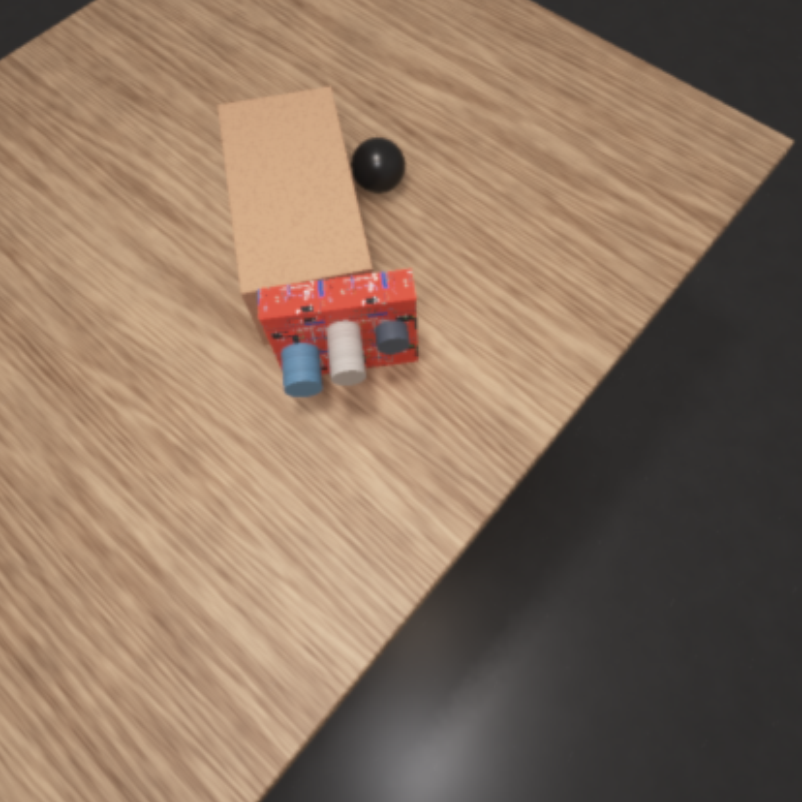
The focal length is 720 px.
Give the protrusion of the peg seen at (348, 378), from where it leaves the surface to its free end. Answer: around 5.3 centimeters
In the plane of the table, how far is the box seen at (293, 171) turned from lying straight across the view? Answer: around 78 deg
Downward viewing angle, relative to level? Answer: around 67 deg
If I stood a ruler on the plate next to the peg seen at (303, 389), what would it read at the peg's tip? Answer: around 4.2 centimeters
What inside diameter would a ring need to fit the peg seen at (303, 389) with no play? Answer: around 3.8 centimeters
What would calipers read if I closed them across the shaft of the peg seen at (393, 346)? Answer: around 3.3 centimeters
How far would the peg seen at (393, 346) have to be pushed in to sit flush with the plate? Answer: around 2.0 centimeters
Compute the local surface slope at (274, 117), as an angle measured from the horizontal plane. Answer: around 0 deg
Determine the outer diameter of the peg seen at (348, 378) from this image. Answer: around 3.3 centimeters
